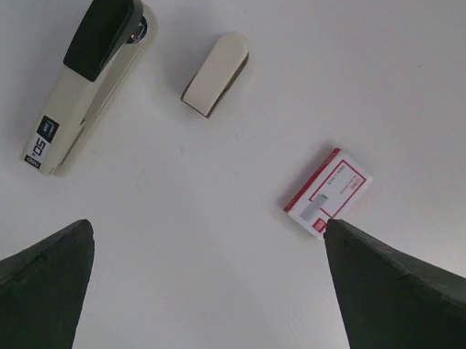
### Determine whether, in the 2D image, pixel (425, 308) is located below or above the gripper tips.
Below.

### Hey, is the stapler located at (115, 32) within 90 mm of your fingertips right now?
No.

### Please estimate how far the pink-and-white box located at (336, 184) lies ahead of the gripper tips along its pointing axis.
121 mm.

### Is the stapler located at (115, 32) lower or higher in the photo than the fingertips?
Higher.

